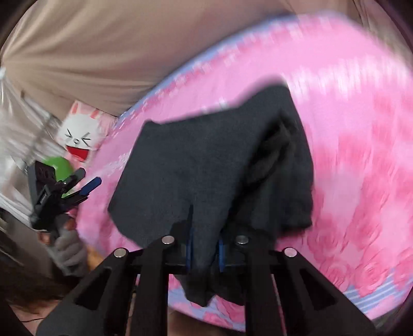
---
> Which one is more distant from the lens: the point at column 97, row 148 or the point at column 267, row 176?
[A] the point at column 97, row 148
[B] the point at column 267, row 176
[A] the point at column 97, row 148
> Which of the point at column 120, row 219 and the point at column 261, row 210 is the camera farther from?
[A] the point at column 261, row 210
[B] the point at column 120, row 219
[B] the point at column 120, row 219
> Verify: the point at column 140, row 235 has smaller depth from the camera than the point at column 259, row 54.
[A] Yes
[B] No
[A] Yes
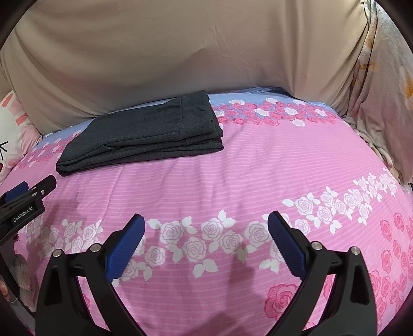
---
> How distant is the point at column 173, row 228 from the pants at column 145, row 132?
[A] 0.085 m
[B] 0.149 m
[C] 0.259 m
[B] 0.149 m
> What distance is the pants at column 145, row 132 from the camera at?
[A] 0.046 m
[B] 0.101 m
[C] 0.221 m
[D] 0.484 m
[C] 0.221 m
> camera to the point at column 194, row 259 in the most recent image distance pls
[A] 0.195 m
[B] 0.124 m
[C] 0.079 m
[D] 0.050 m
[B] 0.124 m
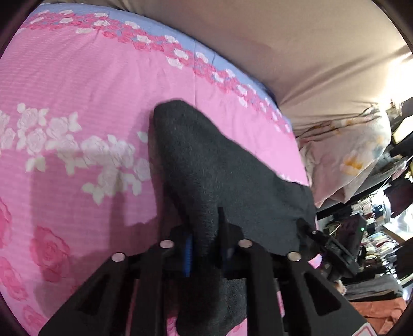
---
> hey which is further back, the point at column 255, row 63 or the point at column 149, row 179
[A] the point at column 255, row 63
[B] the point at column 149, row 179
[A] the point at column 255, row 63
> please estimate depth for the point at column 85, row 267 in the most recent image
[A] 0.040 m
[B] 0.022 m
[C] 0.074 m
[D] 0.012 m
[C] 0.074 m
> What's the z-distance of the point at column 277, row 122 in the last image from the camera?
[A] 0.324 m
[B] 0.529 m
[B] 0.529 m
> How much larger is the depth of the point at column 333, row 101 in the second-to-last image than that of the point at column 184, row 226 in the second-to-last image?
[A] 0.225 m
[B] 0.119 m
[A] 0.225 m
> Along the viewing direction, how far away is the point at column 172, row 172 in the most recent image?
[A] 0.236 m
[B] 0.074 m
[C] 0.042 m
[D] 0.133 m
[D] 0.133 m
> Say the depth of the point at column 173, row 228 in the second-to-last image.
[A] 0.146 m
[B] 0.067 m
[A] 0.146 m
